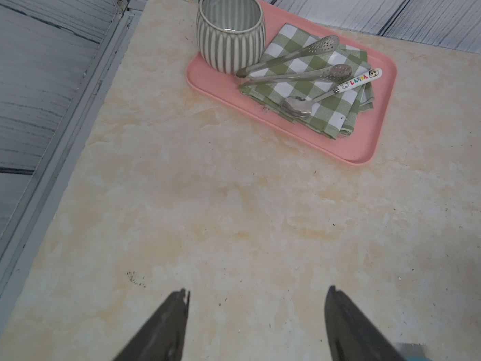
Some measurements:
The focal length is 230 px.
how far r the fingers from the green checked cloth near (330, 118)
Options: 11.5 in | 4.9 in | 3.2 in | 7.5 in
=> 11.5 in
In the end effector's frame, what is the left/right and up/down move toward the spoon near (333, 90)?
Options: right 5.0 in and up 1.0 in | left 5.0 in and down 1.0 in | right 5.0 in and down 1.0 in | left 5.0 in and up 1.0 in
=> right 5.0 in and up 1.0 in
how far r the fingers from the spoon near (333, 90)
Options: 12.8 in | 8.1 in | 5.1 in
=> 12.8 in
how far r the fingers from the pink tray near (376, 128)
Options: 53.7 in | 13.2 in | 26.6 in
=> 13.2 in
